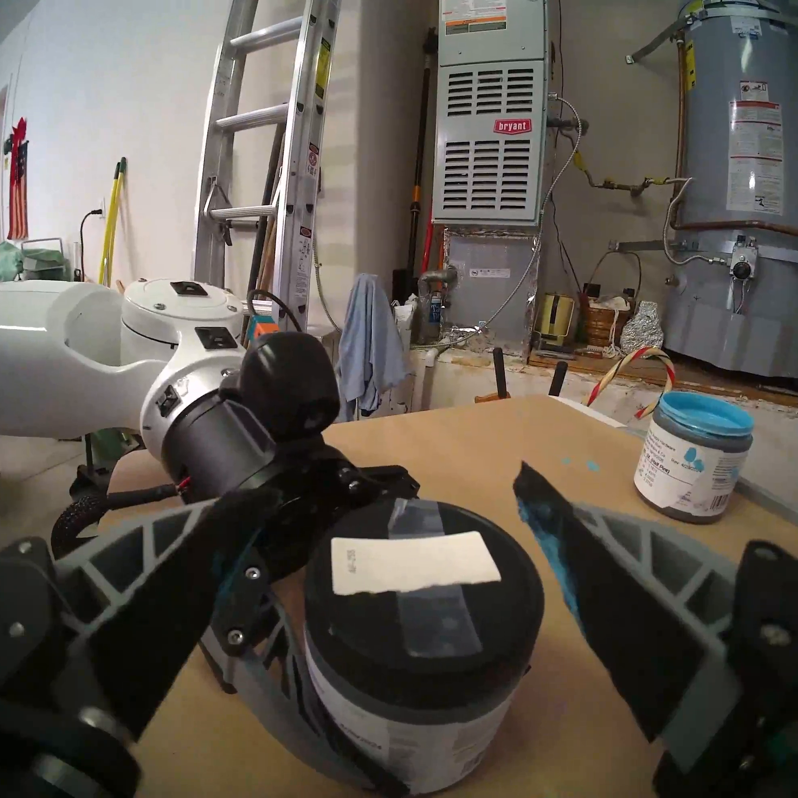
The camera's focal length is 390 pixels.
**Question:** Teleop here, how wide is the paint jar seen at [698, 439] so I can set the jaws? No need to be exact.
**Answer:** ~70 mm

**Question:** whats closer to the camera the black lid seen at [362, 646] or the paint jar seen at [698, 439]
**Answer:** the black lid

